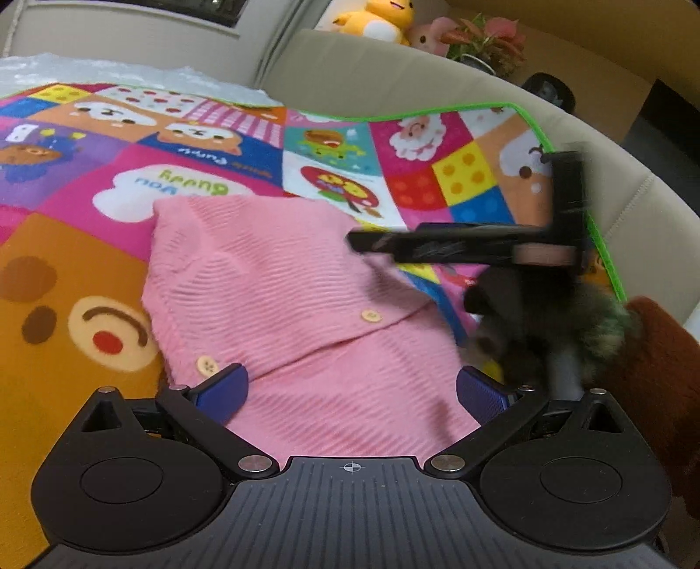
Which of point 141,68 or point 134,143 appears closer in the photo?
point 134,143

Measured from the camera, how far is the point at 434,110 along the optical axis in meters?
0.567

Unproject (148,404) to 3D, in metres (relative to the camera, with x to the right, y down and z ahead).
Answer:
(-0.063, 0.034, 0.081)

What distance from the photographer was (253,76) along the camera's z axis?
1644mm

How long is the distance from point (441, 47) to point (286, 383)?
55.64 inches

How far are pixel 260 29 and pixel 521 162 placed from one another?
1891 mm

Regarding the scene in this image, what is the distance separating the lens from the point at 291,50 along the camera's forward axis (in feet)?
3.254

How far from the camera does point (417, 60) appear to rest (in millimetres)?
607

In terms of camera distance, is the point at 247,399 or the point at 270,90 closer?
the point at 247,399

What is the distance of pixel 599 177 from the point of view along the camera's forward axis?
1.203 feet

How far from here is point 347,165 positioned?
1.908ft

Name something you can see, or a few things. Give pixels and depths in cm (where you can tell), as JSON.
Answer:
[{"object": "play mat", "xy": [341, 143], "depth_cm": 64.0}, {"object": "pink cardigan", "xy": [271, 280], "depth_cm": 16.8}, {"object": "brown sleeve", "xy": [657, 363]}, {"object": "yellow plush duck", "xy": [381, 18], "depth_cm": 92.2}, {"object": "pink flowering plant", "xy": [486, 39], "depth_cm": 61.2}]

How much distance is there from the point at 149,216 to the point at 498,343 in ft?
0.894

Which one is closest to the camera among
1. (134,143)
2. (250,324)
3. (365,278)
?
(250,324)

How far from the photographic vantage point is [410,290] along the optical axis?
0.762ft

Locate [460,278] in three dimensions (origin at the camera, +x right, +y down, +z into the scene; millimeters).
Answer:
(142, -18, 418)

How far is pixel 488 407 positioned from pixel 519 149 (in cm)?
49.4

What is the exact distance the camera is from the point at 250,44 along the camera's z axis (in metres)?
1.494
